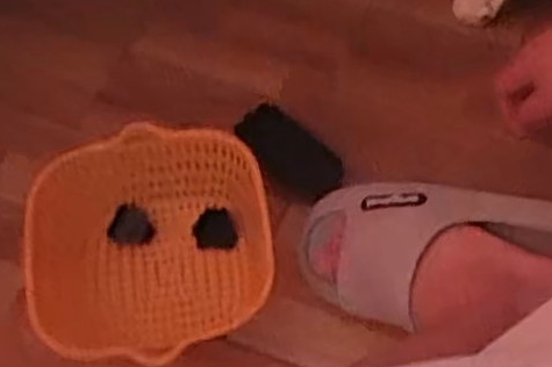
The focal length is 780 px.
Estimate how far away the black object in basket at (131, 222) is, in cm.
69.5
